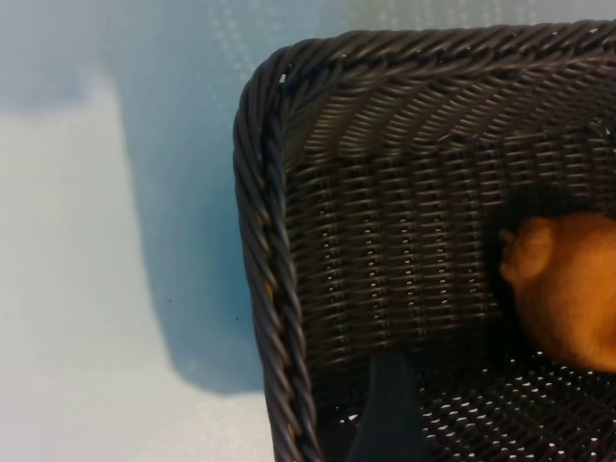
Question: Which is further off, the orange at (567, 289) or pixel (498, 88)?
Answer: the orange at (567, 289)

Question: Quick check: how far is the orange at (567, 289) from pixel (469, 219) in cm?
Answer: roughly 5.7 cm

Question: how far away is pixel (46, 349) from the camera in this shot
Use cm.
Answer: roughly 19.5 cm

Question: What depth would a depth sensor at the camera report for pixel (284, 287) in cm?
Answer: roughly 15.9 cm

Question: Is pixel (501, 304) nearer to the point the photo was taken from than pixel (132, 216)? Write 1 for yes and 0 for no.
Answer: 0

Question: Depth to pixel (142, 33), please. Use cm.
Answer: roughly 20.6 cm

Question: Estimate how far from the lens pixel (469, 219) is. Use cm.
Answer: roughly 25.9 cm

Question: What's the spatial distance between pixel (498, 88) and pixel (284, 287) in cm?
Answer: roughly 11.6 cm

